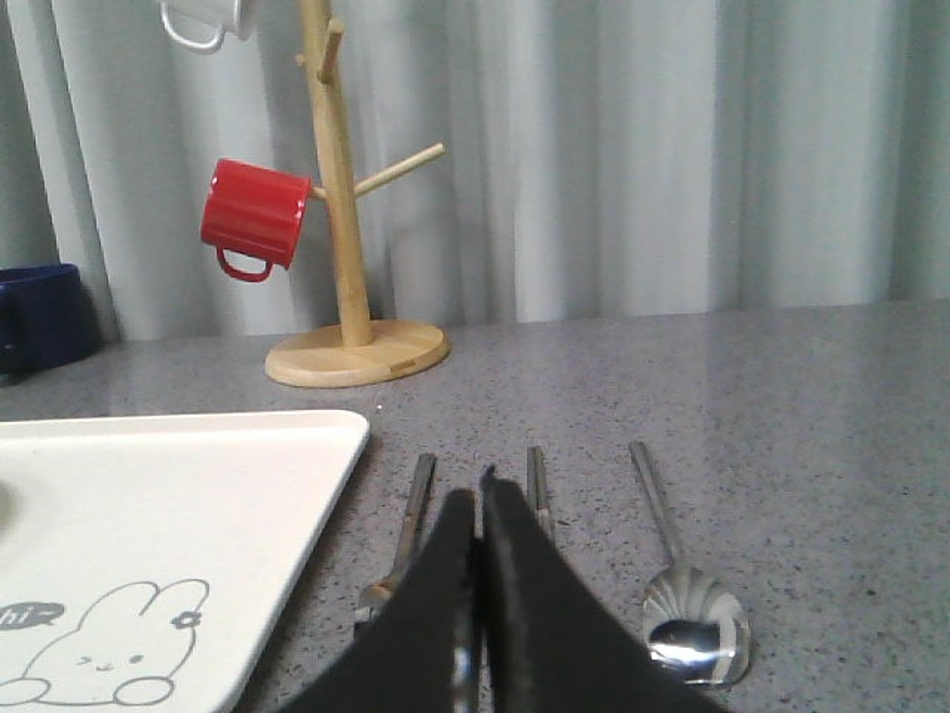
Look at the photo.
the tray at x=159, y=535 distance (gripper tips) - 291 mm.
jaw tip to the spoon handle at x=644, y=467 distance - 285 mm.
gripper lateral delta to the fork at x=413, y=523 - 31 mm left.
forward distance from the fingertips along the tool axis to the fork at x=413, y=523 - 194 mm.
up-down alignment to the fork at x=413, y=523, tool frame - 131 mm down.
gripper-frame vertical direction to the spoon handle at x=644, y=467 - Down.
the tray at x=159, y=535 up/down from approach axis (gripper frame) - 143 mm down.
